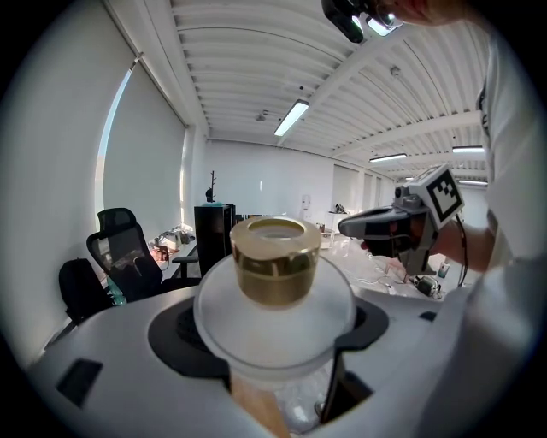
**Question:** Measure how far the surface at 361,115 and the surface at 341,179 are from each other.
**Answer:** They're about 291 cm apart.

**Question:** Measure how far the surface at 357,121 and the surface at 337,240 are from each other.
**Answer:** They're about 341 cm apart.

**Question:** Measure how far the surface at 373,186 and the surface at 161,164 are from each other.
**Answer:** They're about 749 cm apart.

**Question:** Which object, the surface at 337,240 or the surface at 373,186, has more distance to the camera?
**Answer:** The surface at 373,186 is farther.

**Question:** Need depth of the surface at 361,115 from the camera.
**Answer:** It's about 189 cm away.

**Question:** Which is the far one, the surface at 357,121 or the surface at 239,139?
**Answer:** The more distant is the surface at 239,139.

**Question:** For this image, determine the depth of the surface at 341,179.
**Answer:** The camera is 462 cm from the surface at 341,179.

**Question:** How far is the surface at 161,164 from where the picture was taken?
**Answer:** Somewhere near 147 cm.

